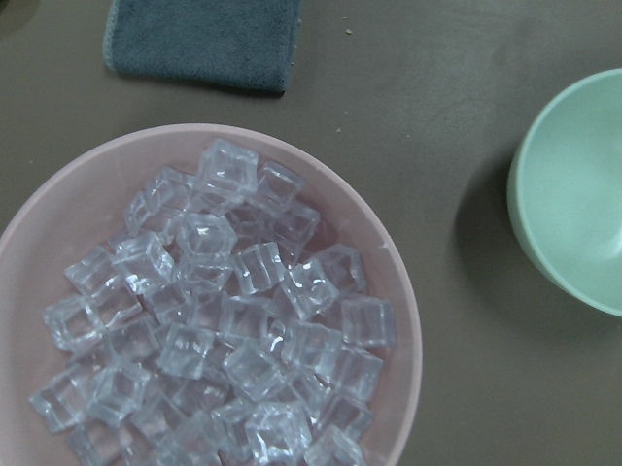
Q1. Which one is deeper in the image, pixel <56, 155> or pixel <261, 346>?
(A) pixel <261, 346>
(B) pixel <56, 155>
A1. B

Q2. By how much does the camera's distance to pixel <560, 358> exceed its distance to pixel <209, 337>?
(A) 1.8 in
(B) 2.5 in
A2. A

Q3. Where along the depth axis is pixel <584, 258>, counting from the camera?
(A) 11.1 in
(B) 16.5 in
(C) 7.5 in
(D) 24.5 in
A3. A

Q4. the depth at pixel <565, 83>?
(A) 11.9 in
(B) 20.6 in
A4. A

